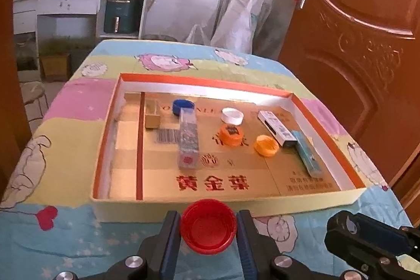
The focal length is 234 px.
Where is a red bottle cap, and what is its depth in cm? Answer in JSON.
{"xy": [209, 226], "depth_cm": 12.8}
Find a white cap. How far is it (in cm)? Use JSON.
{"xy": [232, 115], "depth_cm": 32.2}
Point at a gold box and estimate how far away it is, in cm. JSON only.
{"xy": [153, 119], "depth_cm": 26.7}
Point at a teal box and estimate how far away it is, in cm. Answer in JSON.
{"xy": [307, 153], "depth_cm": 29.7}
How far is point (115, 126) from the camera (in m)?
0.265
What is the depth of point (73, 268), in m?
0.141
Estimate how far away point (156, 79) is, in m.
0.333
